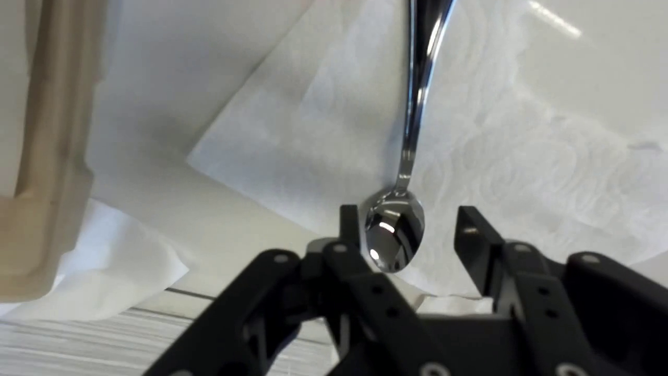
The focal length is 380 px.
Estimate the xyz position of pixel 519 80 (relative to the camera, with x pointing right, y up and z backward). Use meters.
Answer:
(0.079, 0.047, -0.165)

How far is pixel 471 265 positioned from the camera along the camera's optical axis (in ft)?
0.497

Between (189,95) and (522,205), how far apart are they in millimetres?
184

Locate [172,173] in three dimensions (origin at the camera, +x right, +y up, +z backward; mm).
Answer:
(-81, 8, -188)

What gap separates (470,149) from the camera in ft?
0.619

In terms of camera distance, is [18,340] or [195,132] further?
[18,340]

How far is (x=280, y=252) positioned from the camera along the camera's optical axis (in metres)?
0.119

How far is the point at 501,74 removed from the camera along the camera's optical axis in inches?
6.37

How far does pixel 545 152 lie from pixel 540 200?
1.44 inches

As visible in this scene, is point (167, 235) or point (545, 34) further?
point (167, 235)

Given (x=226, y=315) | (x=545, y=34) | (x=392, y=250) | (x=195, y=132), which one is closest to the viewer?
(x=226, y=315)

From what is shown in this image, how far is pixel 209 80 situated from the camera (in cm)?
15.6

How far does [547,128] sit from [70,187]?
234mm

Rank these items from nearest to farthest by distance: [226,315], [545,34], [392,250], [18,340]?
[226,315]
[545,34]
[392,250]
[18,340]

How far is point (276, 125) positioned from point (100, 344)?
207 millimetres

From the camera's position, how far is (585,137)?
0.616 ft

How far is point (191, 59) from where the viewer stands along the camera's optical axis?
15.0 centimetres

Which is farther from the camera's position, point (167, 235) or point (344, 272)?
point (167, 235)

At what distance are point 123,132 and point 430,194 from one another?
153mm

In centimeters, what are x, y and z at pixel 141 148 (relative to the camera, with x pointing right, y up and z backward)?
(-9.0, 1.9, -17.7)

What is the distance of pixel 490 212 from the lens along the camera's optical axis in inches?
8.72

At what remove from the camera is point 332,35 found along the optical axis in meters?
0.147

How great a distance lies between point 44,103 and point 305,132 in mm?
107
